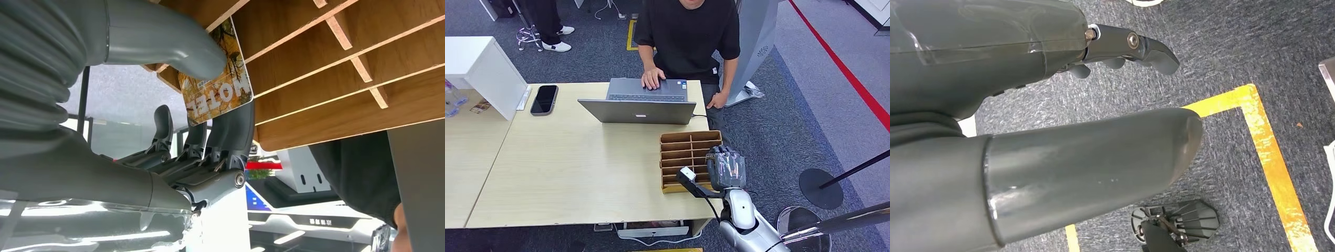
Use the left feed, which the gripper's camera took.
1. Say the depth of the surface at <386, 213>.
about 61 centimeters
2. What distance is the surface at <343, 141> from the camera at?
about 67 centimeters
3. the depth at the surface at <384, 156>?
about 61 centimeters
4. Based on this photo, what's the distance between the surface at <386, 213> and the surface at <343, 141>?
about 22 centimeters
